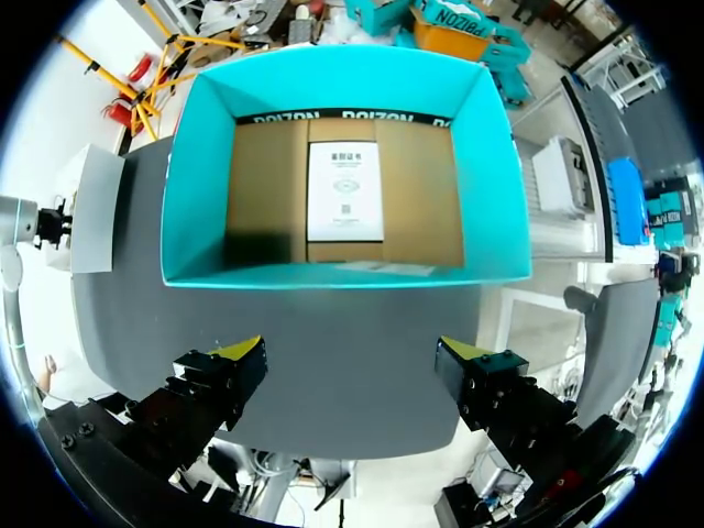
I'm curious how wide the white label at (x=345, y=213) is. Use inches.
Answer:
4.4 in
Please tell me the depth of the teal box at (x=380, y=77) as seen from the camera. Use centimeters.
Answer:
24.5 cm
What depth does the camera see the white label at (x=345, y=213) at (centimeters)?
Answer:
34.7 cm
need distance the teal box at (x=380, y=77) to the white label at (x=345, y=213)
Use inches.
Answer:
8.4 in
